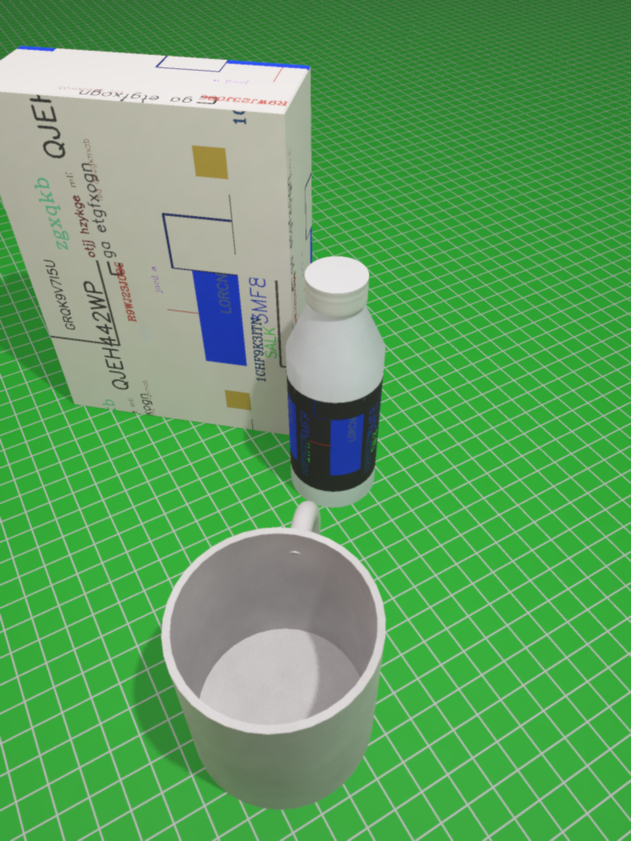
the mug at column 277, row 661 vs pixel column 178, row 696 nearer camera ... Pixel column 178, row 696
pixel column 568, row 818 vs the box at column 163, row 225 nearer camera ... Pixel column 568, row 818
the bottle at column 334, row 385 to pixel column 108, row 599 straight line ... 16.7 cm
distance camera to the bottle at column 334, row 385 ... 34.3 cm
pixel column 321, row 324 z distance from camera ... 33.2 cm
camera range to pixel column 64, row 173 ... 34.8 cm
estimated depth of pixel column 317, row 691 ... 33.4 cm
